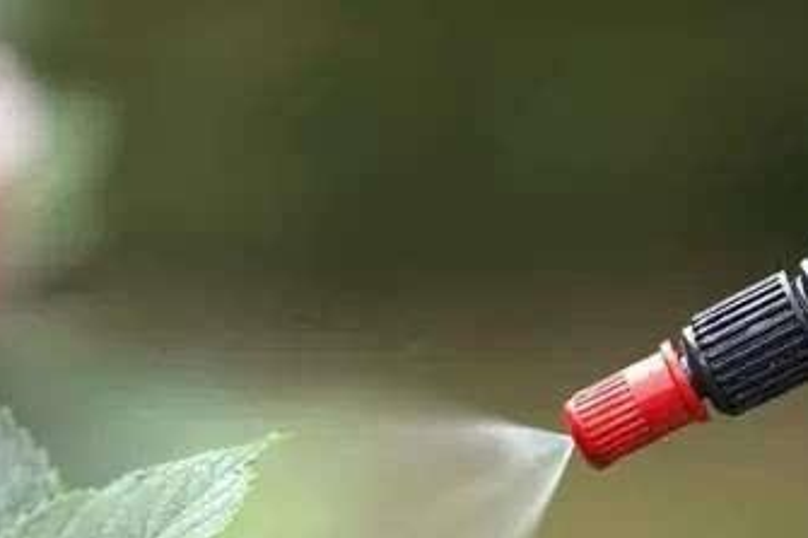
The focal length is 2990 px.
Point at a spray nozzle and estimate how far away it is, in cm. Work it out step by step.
Pixel: (633, 408)
Opposite edges: (575, 440), (688, 379)
Size in the image = sqrt((688 - 575)^2 + (440 - 379)^2) = 128 px
Real size ≈ 2.4 cm
Distance from the camera = focal length * real size / size in the image = 2990 * 2.4 / 128 = 56.1 cm
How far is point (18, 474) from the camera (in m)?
0.544
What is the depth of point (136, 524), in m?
0.492
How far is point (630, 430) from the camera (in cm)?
55.7
